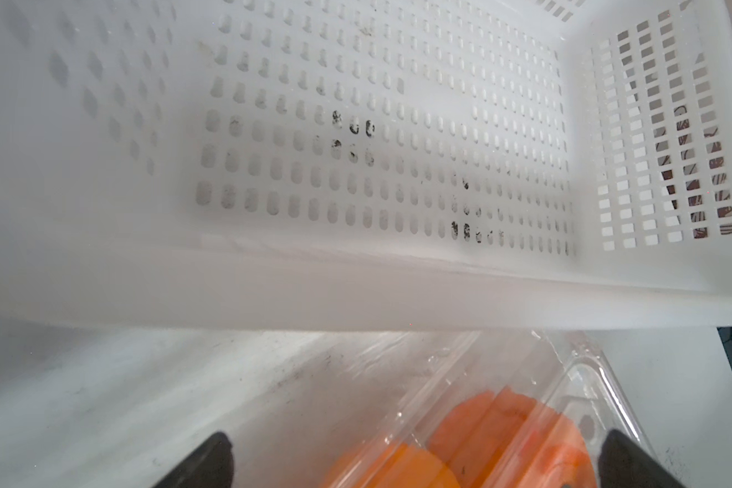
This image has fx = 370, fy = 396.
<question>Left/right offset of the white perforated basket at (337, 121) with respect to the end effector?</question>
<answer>Left by 4.3 cm</answer>
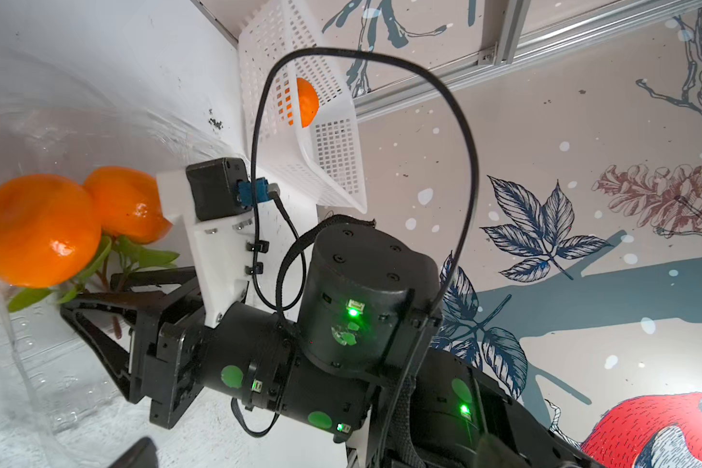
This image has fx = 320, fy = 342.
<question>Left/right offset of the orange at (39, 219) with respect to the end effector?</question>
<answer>Left by 14.0 cm</answer>
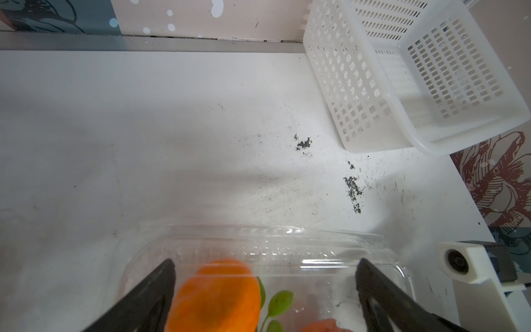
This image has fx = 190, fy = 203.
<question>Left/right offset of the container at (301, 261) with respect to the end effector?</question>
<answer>Right by 4.0 cm</answer>
